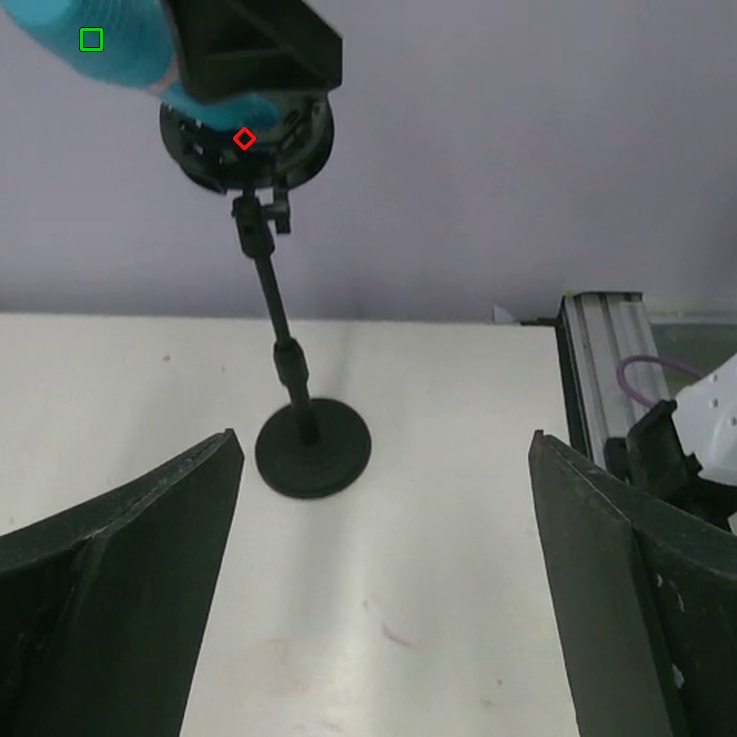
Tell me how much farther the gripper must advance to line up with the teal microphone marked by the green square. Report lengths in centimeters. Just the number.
16.2
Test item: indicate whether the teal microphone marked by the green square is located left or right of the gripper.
left
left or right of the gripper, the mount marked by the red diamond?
left
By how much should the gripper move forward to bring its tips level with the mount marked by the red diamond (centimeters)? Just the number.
25.4
